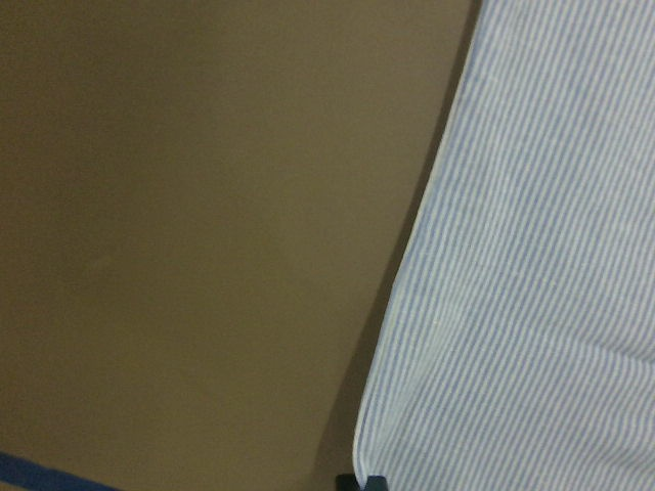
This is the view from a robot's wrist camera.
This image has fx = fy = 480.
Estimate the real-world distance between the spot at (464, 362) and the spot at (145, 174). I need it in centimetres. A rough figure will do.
12 centimeters
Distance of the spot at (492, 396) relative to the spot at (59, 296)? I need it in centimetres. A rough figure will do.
14 centimeters
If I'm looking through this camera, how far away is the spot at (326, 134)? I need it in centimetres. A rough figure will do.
15 centimeters
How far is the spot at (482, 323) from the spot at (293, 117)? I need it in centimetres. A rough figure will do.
9 centimeters
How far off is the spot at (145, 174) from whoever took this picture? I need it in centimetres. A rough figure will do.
15 centimeters
